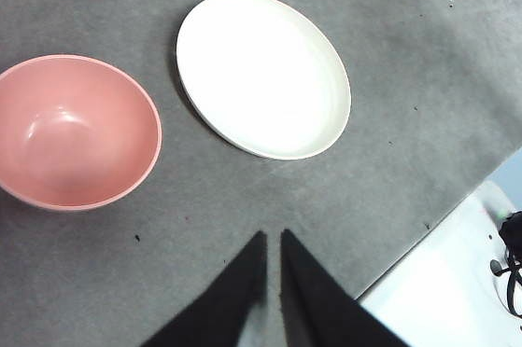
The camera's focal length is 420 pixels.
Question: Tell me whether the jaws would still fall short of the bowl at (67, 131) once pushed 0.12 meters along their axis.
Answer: Yes

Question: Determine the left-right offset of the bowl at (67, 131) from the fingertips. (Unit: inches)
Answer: 6.7 inches to the left

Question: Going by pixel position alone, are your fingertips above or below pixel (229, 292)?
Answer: Above

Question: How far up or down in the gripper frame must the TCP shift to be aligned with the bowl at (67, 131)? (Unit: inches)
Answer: 1.7 inches down

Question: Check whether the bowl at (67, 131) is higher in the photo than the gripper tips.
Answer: Yes

